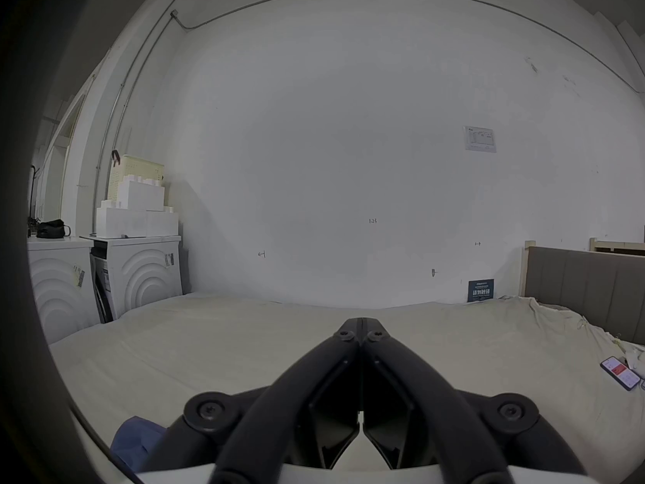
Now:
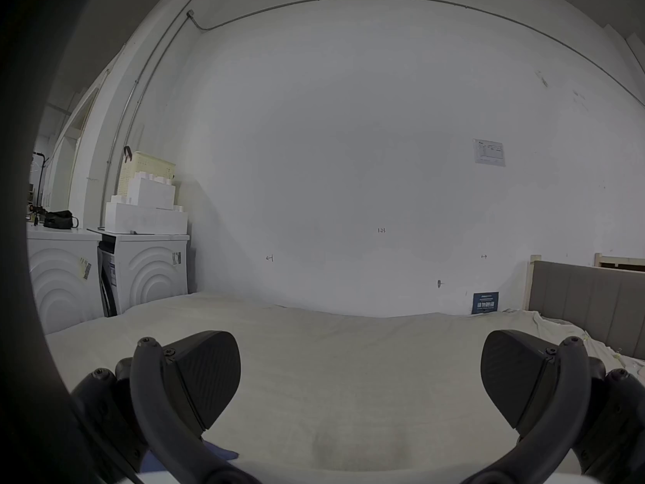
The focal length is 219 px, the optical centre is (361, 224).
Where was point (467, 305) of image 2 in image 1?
[462, 293]
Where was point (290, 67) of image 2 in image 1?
[275, 61]
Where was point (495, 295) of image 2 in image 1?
[490, 281]
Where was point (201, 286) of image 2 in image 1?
[195, 286]
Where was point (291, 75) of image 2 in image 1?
[276, 68]
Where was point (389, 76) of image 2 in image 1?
[375, 65]
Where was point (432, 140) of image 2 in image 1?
[421, 128]
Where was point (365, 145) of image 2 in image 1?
[352, 135]
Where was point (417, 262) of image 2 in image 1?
[411, 251]
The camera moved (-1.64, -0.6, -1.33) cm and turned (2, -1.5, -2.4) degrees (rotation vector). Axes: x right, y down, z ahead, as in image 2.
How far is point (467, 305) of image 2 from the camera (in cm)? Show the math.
Match in image 1: (462, 293)
Lens distortion: too large to triangulate
Depth ≈ 112.2 cm
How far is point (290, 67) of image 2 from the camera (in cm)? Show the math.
Match in image 1: (275, 61)
Lens distortion: too large to triangulate
Depth ≈ 129.3 cm
